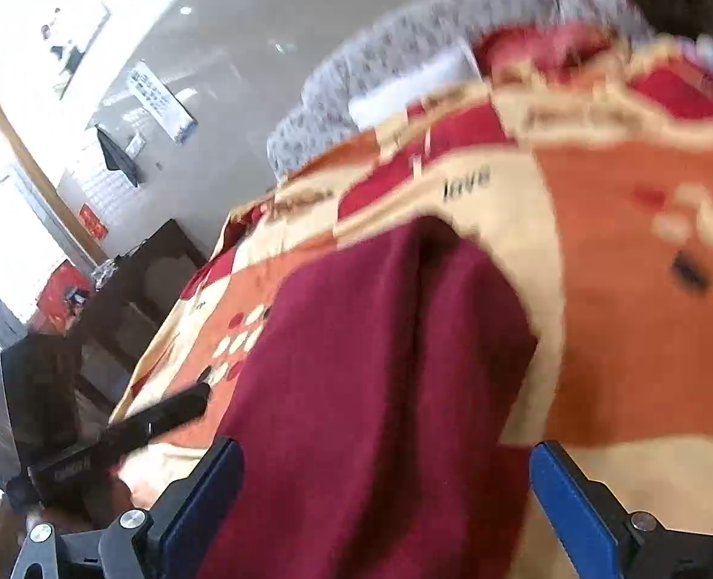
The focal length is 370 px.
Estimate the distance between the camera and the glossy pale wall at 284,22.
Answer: 119.9 centimeters
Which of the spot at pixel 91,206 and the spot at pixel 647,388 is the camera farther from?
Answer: the spot at pixel 91,206
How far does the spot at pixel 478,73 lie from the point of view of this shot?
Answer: 84.5 centimeters
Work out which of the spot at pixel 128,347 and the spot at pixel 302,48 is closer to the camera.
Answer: the spot at pixel 302,48
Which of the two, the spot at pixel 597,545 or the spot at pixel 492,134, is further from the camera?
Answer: the spot at pixel 492,134
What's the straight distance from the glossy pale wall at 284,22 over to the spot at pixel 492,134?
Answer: 123.7 centimeters
